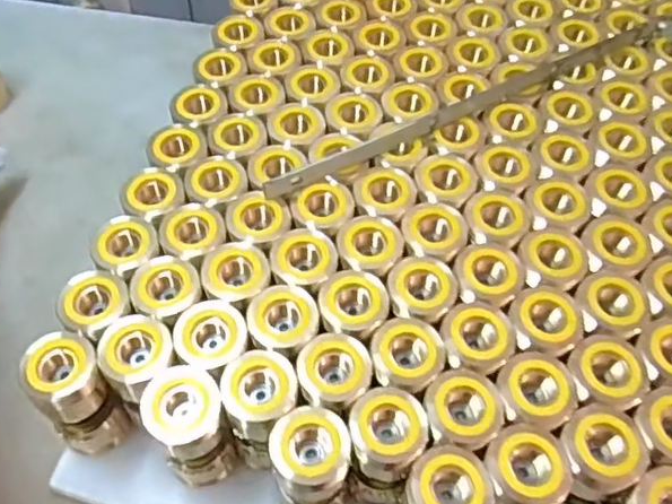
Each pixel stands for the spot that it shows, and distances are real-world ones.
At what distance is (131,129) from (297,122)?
20.1cm

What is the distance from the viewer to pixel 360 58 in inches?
19.76

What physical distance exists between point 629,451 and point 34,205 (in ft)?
1.48

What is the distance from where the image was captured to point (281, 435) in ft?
1.14

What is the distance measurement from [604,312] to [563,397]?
63mm

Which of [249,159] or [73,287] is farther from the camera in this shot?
[249,159]

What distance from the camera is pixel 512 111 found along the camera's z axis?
18.65 inches

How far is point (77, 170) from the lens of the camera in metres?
0.56

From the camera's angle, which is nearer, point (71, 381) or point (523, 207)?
point (71, 381)

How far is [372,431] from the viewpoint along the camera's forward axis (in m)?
0.35

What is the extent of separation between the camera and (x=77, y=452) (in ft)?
1.41

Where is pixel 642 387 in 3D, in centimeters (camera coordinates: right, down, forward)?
(16.6, 7.3, 37.5)

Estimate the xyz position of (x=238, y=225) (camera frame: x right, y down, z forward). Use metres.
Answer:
(-0.061, -0.017, 0.424)

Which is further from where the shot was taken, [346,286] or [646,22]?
[646,22]

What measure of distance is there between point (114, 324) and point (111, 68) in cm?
34.1

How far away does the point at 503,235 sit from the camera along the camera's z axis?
42.6cm

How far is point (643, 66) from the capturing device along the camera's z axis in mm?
510

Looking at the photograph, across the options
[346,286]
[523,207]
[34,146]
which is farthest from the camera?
[34,146]

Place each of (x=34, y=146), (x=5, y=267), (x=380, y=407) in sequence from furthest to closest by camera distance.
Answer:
(x=34, y=146), (x=5, y=267), (x=380, y=407)

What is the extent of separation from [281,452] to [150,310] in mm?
114

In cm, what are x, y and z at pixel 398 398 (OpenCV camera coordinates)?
(3.2, 7.6, 35.6)

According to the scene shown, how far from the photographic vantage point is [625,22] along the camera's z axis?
0.53 metres

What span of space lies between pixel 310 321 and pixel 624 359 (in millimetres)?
173
